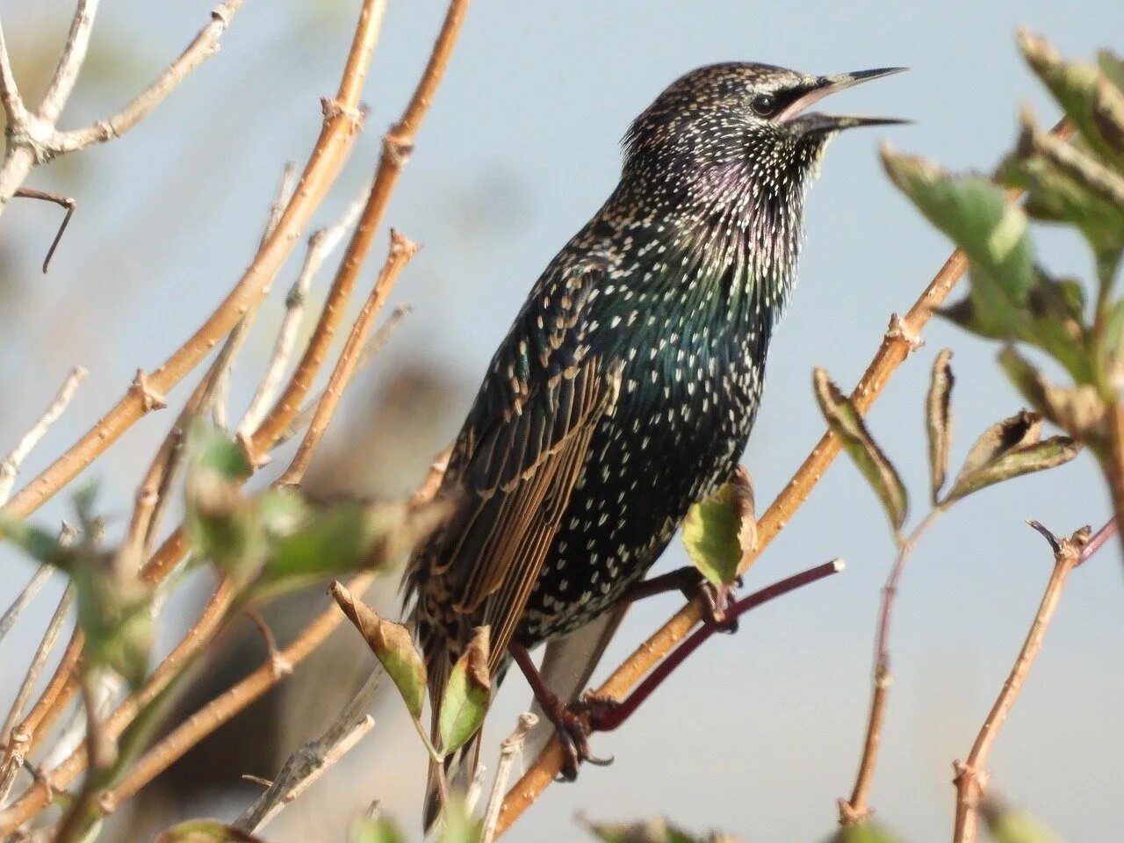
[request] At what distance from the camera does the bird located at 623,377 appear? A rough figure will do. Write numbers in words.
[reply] forty-eight centimetres
